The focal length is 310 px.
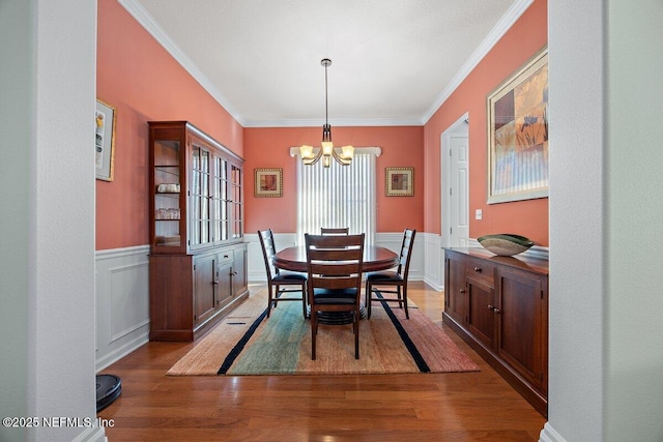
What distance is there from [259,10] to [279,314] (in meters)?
3.12

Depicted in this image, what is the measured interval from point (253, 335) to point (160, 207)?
1563 mm

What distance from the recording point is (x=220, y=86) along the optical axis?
4.38 m

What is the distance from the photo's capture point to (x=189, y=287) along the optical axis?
290 cm

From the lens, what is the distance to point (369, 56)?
11.5 ft

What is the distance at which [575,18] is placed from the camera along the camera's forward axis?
127 centimetres

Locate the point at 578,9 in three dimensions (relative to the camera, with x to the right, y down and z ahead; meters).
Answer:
(1.01, -0.86, 1.25)

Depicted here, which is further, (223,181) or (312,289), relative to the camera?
(223,181)

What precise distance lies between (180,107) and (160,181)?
1094mm

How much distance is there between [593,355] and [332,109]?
15.7 feet

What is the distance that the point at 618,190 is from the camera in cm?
112

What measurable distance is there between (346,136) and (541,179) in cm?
386

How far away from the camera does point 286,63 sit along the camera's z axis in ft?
12.0

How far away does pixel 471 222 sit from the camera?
12.2 feet

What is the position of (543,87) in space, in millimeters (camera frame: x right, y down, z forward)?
(1619, -1022, 2346)

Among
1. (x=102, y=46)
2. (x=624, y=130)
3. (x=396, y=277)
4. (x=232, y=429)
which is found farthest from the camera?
(x=396, y=277)

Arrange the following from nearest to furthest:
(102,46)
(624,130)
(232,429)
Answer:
(624,130)
(232,429)
(102,46)

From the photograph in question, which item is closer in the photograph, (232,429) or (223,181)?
(232,429)

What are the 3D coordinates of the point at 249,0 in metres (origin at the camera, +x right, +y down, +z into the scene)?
(-0.70, -1.87, 2.60)

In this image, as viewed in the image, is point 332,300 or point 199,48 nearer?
point 332,300

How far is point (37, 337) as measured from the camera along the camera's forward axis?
1111mm

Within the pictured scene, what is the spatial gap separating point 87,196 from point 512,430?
2.43 m

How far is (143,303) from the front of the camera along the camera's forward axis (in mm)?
2869
